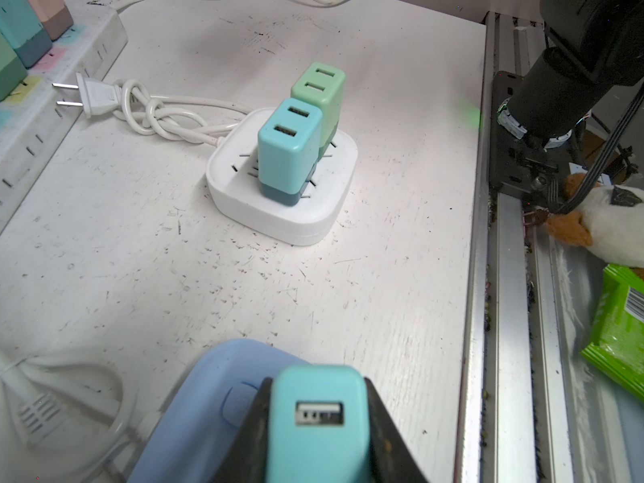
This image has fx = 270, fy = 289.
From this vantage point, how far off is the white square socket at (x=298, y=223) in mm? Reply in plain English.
The distance between the lens and the white square socket at (x=298, y=223) is 174 millimeters.
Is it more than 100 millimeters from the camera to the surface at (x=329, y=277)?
yes
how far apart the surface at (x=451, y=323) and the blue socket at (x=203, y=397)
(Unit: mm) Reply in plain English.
As the crow flies, the surface at (x=451, y=323) to the blue socket at (x=203, y=397) is 155 millimeters.
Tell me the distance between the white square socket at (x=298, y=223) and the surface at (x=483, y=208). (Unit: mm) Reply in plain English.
The direct distance between the white square socket at (x=298, y=223) and the surface at (x=483, y=208) works out to 168 millimeters.
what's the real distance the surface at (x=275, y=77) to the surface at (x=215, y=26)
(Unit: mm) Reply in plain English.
The segment joining the surface at (x=275, y=77) and the surface at (x=215, y=26) has a length of 129 millimeters.
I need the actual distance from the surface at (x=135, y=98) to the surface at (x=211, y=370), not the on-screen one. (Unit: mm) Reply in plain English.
The distance separating the surface at (x=135, y=98) and the surface at (x=211, y=370) is roughly 230 millimeters.
